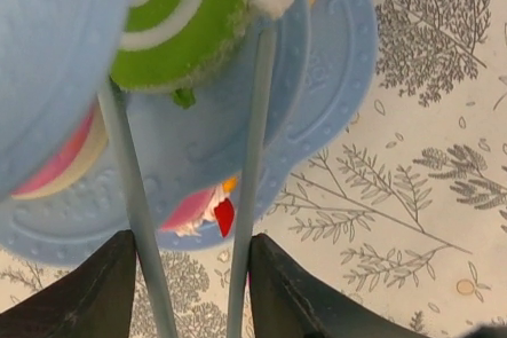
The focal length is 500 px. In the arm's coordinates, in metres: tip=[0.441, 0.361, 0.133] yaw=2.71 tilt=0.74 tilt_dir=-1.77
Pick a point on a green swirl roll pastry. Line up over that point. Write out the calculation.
Green swirl roll pastry: at (191, 16)
Going straight down, the gripper lands at: (232, 188)
Error right in the picture ≈ 0.004 m
Error up in the picture ≈ 0.063 m
Picture right, in the arm's axes = (cos(yaw), sin(yaw)) = (cos(2.71), sin(2.71)) = (-0.908, 0.418)
Picture up, in the arm's axes = (-sin(yaw), cos(yaw)) = (-0.418, -0.908)
Move = error right × picture right + error up × picture up = 0.004 × (-0.908, 0.418) + 0.063 × (-0.418, -0.908) = (-0.030, -0.056) m
New position = tip + move = (0.441, 0.361) + (-0.030, -0.056) = (0.411, 0.305) m
Length of the move = √((-0.030)² + (-0.056)²) = 0.064 m
Lined up before moving (within 0.02 m)? 0.064 ≥ 0.02, so no
